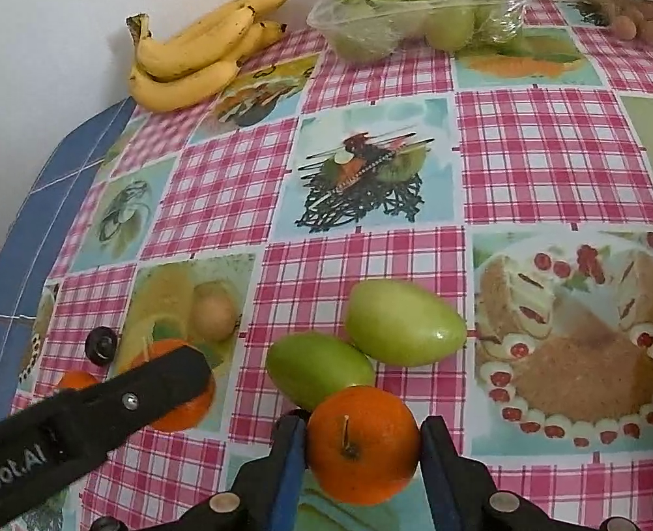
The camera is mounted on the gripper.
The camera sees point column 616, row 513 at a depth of 11 centimetres.
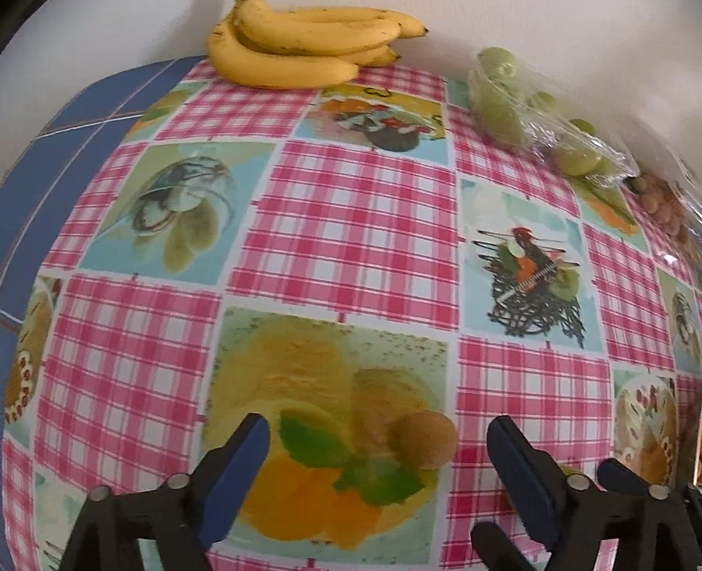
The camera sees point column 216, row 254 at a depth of 16 centimetres.
